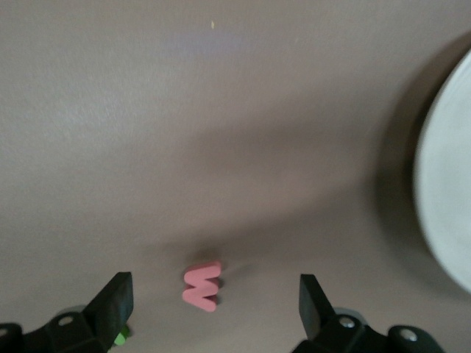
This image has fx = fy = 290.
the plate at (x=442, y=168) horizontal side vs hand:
Right.
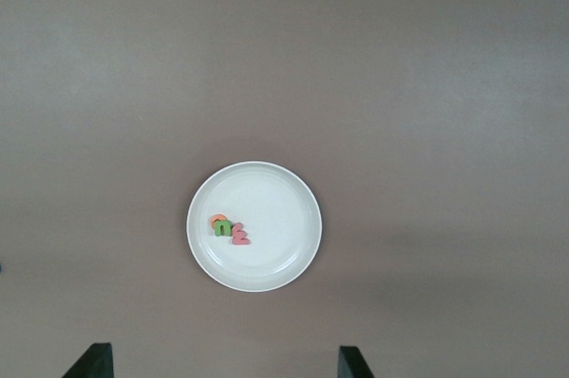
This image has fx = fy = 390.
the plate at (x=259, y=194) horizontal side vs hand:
Right.
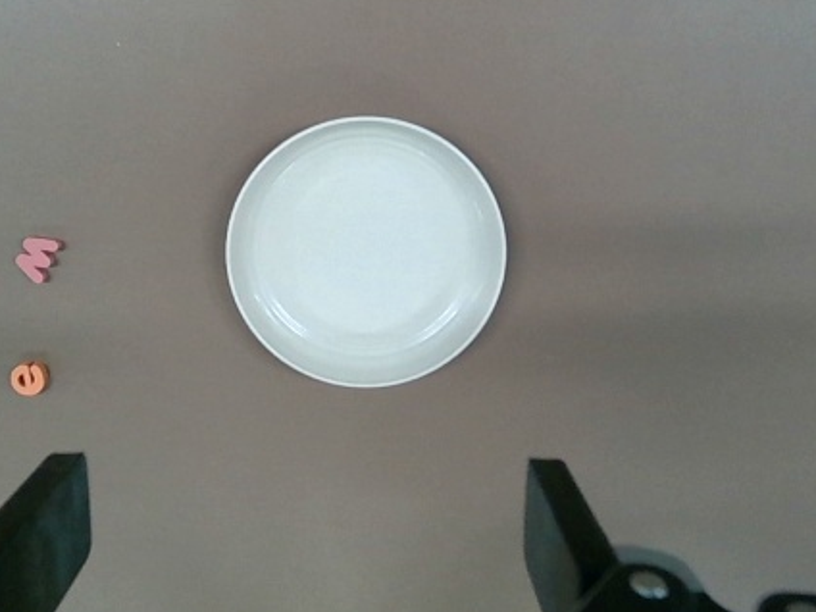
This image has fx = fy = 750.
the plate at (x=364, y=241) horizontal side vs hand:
Right.
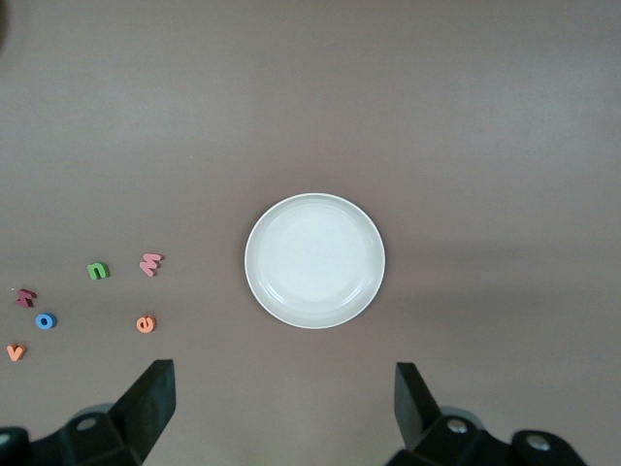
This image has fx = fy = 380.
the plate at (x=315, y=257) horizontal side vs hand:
Right.
